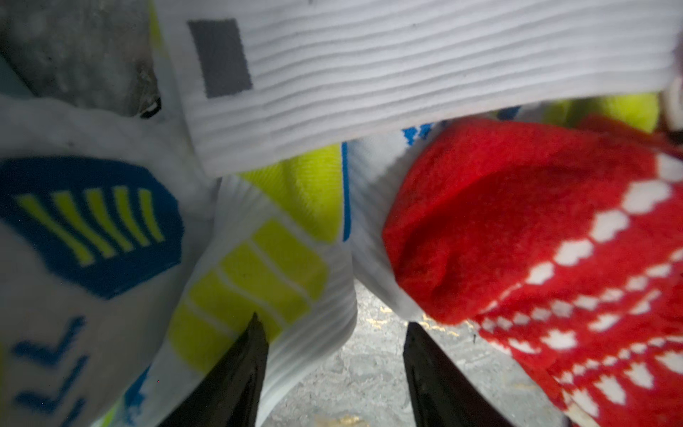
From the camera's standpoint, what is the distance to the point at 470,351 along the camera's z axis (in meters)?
0.135

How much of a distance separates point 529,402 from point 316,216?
6.50 inches

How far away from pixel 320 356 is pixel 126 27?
177mm

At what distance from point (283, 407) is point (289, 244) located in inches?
4.61

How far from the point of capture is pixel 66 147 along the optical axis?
0.063 meters

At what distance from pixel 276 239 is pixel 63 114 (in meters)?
0.064

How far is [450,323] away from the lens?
0.084m

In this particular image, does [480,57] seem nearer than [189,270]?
Yes

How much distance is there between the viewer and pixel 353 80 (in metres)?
0.074

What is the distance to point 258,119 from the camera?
0.076 m

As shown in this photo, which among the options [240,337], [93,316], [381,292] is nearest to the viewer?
[93,316]

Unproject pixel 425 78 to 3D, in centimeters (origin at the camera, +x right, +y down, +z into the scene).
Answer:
(2.8, -3.6, 7.4)

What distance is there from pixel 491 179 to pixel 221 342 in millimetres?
104

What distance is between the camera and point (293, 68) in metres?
0.075

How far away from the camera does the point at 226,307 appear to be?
8.3 cm

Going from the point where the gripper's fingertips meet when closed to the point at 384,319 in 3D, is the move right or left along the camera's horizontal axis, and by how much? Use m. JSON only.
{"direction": "right", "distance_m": 0.027}

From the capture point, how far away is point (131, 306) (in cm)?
7.4

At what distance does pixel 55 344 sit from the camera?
2.17 inches

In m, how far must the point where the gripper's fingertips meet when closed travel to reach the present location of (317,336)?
0.010

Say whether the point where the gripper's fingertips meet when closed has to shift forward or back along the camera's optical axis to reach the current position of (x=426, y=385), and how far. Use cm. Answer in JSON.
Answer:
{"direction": "back", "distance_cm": 2.0}

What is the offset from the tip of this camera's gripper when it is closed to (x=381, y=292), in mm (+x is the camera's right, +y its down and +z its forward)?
(20, -14, 8)

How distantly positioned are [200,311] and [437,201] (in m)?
0.088

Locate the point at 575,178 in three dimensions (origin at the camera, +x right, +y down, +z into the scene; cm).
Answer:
(6.9, -0.6, 6.9)

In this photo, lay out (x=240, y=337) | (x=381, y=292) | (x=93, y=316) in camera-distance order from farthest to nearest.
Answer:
(x=381, y=292) → (x=240, y=337) → (x=93, y=316)

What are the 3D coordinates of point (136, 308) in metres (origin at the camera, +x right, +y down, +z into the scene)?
(-0.063, 0.031, 0.075)

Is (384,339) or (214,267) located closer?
(214,267)

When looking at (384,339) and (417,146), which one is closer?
(417,146)
